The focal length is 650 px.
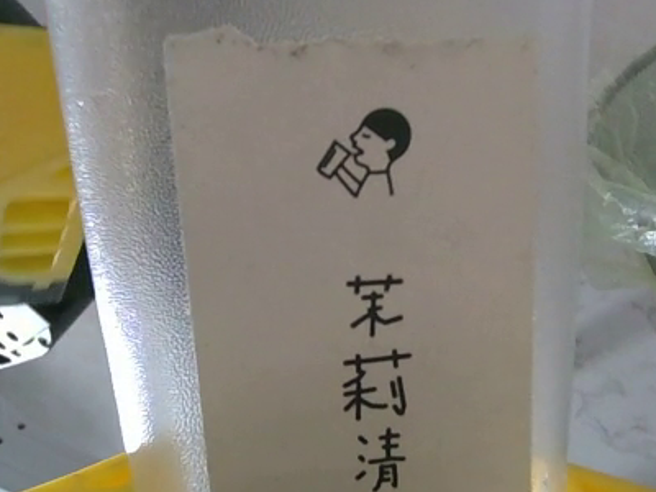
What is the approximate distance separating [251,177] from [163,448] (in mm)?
31

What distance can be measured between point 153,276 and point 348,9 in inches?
1.18

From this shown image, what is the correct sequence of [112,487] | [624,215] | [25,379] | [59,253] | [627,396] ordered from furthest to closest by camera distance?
[25,379], [627,396], [624,215], [59,253], [112,487]

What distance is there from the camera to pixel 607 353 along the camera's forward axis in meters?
0.601

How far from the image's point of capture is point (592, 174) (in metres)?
0.315

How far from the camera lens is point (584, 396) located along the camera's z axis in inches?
22.70

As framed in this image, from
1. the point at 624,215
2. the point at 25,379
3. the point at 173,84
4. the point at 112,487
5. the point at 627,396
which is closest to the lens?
the point at 173,84

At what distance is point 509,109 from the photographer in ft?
0.184

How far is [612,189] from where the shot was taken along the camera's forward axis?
0.967ft

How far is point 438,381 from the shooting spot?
6.0 cm

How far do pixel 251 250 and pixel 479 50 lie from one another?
0.026m

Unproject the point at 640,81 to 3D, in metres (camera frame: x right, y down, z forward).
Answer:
(0.197, -0.104, 0.395)

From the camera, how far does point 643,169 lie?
396 millimetres

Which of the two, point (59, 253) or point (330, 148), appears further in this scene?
point (59, 253)

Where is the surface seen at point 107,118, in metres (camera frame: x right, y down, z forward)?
(-0.020, -0.011, 0.059)

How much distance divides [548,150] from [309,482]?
39 millimetres

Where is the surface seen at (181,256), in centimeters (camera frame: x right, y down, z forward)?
(-1.3, 0.1, 5.8)

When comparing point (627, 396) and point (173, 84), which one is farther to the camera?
point (627, 396)

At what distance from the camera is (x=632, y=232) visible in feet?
0.910

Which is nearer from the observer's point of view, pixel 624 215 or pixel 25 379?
pixel 624 215

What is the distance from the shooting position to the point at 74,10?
5.8cm

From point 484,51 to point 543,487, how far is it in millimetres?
48
